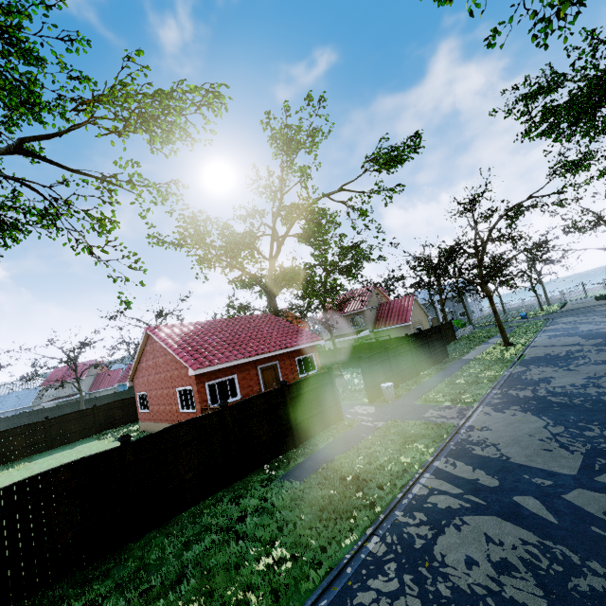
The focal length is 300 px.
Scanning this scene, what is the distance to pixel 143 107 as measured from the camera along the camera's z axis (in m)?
13.6

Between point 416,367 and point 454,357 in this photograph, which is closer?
point 416,367

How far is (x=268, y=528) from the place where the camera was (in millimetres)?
7031

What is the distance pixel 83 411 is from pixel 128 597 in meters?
25.4

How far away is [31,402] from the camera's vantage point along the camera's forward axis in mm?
60000

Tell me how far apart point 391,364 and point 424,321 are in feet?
81.1

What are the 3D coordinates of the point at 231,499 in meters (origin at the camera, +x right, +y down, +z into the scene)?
(-2.09, 5.75, 8.88)

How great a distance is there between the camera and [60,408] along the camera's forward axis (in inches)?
2012

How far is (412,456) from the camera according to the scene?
30.4ft

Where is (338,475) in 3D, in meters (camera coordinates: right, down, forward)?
(1.05, 5.11, 8.96)

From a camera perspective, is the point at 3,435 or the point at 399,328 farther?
the point at 399,328

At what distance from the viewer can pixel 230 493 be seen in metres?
9.18

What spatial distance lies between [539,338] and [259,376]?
78.5ft

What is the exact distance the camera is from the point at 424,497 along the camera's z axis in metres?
7.14

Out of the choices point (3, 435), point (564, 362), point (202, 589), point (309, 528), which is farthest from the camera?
point (3, 435)

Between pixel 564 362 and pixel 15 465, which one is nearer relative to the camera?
pixel 564 362

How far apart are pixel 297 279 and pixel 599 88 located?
33750mm

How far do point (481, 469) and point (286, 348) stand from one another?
1387 cm

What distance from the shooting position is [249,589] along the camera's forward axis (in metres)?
5.62

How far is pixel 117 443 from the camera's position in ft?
66.4

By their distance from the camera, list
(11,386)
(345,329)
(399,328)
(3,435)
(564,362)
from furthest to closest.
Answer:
(11,386)
(345,329)
(399,328)
(3,435)
(564,362)

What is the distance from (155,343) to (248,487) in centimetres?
1322

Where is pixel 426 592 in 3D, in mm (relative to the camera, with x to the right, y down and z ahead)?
(1916, 4486, 4699)
